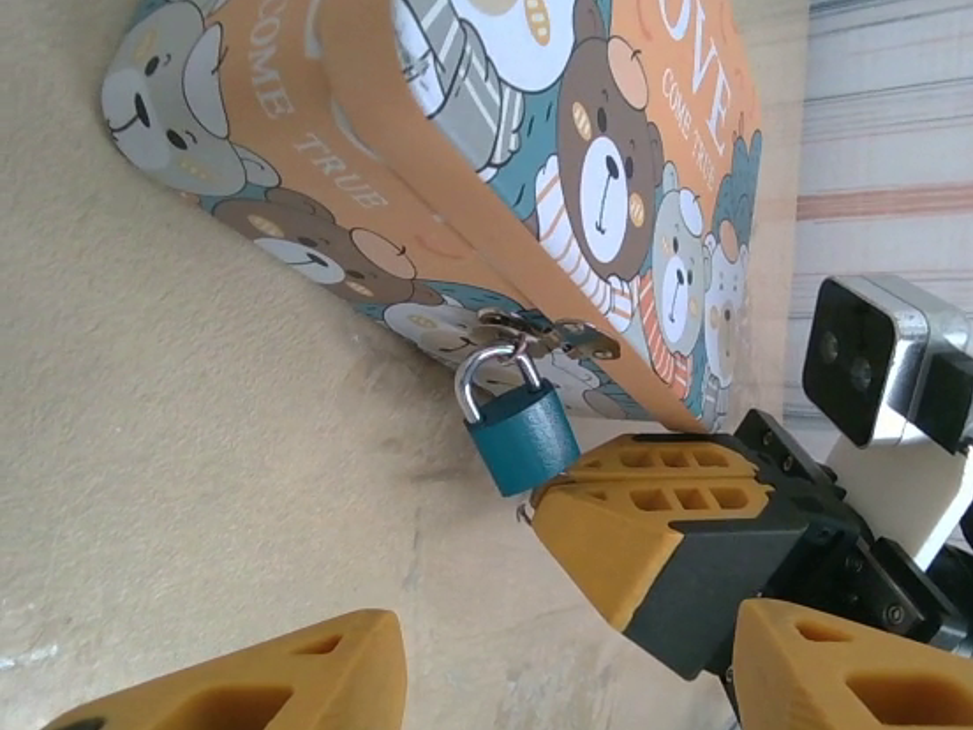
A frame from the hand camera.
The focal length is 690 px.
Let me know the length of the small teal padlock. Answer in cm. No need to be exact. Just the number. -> 4
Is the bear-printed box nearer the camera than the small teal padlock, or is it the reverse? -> bear-printed box
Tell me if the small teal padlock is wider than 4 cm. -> Nope
